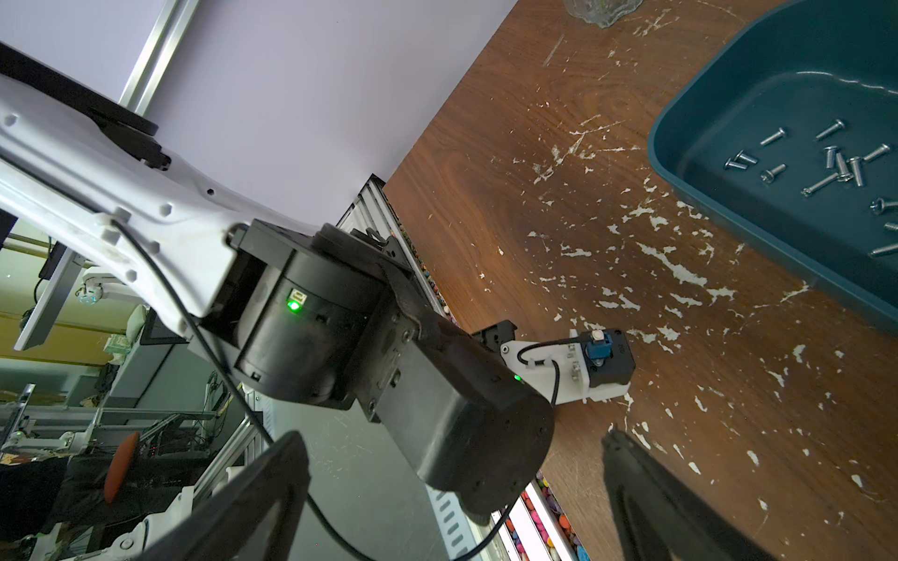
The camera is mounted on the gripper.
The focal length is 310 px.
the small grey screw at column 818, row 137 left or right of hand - right
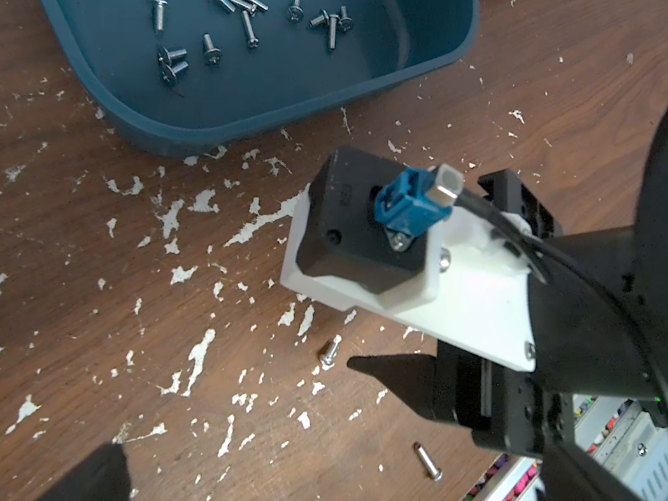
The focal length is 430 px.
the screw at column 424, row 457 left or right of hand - right
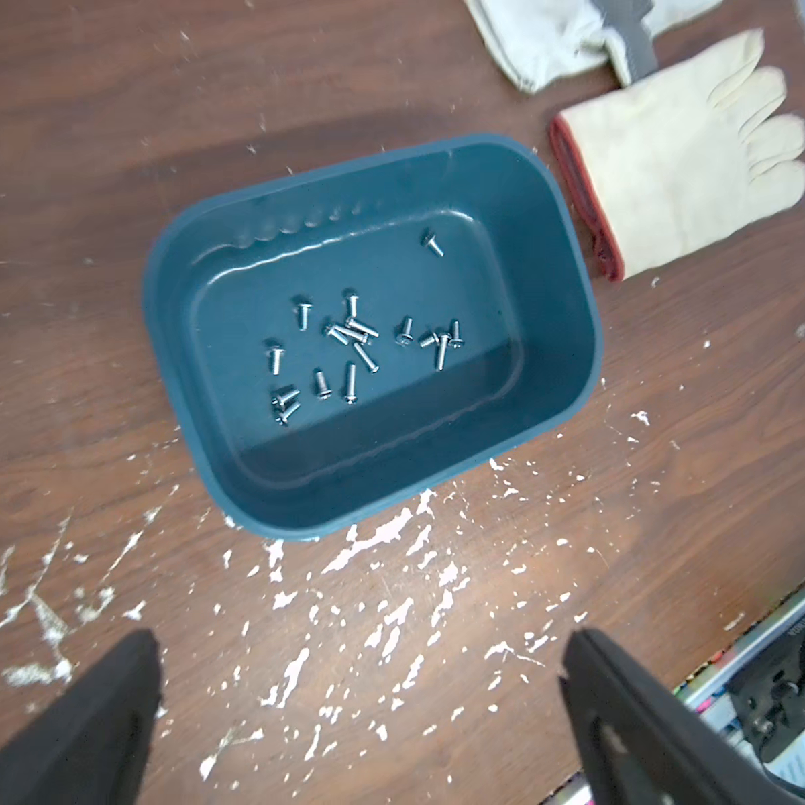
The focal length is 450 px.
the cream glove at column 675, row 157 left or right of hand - right
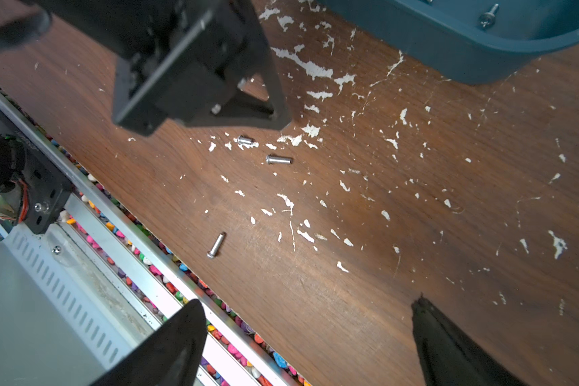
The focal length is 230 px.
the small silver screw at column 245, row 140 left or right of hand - left
